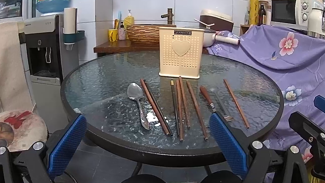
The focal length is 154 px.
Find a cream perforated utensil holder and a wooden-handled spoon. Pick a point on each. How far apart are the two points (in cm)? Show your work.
Cream perforated utensil holder: pixel (181, 54), depth ≈ 46.1 cm
Wooden-handled spoon: pixel (209, 99), depth ≈ 33.2 cm
Difference in the image plane ≈ 12.2 cm
Depth difference = 46.1 − 33.2 = 12.9 cm
Total distance = √(difference in the image plane² + depth difference²) = √(12.2² + 12.9²) = 17.8 cm
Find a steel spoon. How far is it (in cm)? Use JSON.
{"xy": [137, 101], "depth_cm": 33.8}
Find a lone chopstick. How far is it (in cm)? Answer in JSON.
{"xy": [236, 104], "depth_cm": 30.8}
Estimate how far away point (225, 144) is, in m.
0.08
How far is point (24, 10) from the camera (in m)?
0.81
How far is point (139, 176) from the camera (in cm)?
29.5
